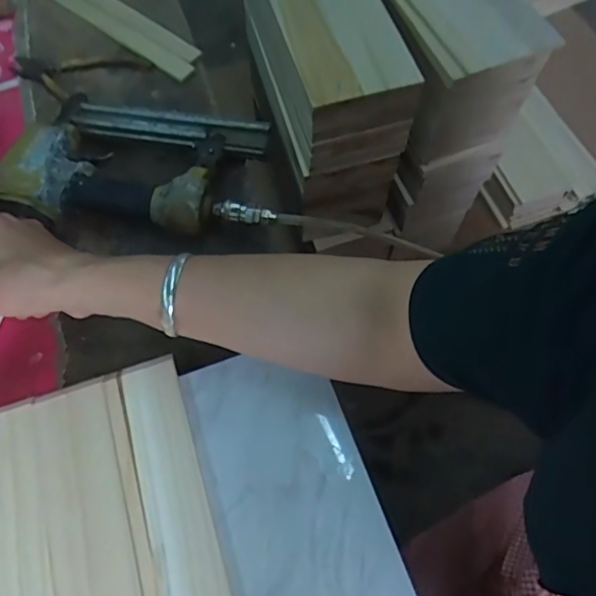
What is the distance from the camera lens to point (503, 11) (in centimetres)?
52.0

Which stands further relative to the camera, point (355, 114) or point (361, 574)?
point (355, 114)

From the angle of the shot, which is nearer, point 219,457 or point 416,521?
point 219,457

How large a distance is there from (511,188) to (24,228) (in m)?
0.617

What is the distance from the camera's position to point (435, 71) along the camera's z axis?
461mm

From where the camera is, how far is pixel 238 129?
1.693 ft

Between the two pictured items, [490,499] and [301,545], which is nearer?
[301,545]

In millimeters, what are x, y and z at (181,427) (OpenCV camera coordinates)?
(-91, 100, 423)

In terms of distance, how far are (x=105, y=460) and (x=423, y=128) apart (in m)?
0.407

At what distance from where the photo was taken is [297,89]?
1.583ft

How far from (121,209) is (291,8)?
9.43 inches

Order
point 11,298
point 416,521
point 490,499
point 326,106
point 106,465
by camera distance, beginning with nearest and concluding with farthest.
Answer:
point 11,298, point 106,465, point 326,106, point 490,499, point 416,521

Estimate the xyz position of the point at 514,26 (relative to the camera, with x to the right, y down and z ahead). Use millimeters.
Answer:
(222, -279, 542)

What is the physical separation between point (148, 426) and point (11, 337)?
157mm

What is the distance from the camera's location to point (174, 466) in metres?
0.412

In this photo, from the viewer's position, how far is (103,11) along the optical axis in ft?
2.040

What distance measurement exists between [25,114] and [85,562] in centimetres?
44.6

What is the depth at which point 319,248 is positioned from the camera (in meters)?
0.662

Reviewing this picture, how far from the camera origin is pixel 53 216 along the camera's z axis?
0.471 m

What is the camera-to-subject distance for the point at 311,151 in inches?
19.59

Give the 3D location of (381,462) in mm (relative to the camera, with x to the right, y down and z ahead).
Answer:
(165, 324, 1085)

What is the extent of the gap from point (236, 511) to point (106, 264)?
202 mm

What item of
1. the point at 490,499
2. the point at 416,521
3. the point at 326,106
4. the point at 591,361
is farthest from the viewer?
the point at 416,521
